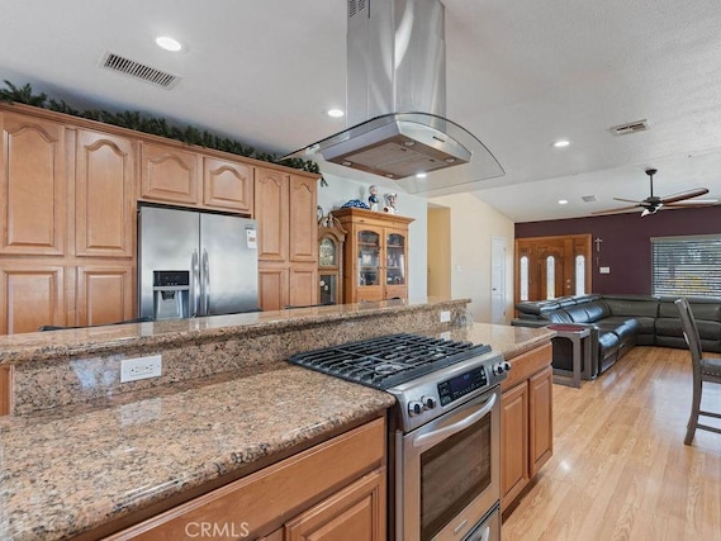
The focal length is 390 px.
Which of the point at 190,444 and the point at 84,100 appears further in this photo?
the point at 84,100

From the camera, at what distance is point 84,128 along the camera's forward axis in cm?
249

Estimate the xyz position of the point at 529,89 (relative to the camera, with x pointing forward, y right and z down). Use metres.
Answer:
(2.46, 1.09, -1.17)

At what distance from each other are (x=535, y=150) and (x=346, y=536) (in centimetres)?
366

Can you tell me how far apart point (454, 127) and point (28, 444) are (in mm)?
1742

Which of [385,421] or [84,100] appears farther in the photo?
[84,100]

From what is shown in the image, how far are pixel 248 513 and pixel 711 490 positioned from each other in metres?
2.66

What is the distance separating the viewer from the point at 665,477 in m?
2.28

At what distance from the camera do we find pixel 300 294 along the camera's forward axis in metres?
3.72

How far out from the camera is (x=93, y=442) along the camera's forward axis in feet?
2.82

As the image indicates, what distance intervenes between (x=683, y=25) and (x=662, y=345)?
580 cm

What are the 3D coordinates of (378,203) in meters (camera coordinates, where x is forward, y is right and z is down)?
(4.83, 0.22, -0.84)

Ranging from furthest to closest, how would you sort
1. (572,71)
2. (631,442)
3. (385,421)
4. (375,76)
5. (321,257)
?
(321,257) > (631,442) > (572,71) > (375,76) > (385,421)

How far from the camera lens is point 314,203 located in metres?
3.84

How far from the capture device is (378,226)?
4531 millimetres

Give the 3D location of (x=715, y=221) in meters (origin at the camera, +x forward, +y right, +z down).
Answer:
(6.53, 6.15, -0.86)

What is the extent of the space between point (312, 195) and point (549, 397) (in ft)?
8.78

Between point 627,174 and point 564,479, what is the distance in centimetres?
497

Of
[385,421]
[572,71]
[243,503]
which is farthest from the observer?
[572,71]

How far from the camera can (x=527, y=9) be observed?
67.6 inches

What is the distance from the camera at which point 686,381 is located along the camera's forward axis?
414 centimetres

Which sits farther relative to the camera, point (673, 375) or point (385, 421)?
point (673, 375)

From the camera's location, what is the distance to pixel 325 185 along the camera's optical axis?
13.8ft
